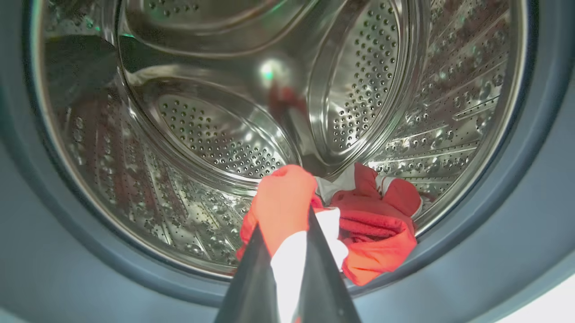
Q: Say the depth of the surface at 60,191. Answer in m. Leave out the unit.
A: 0.139
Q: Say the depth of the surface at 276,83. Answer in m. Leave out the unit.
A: 0.383
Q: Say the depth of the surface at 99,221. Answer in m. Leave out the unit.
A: 0.167
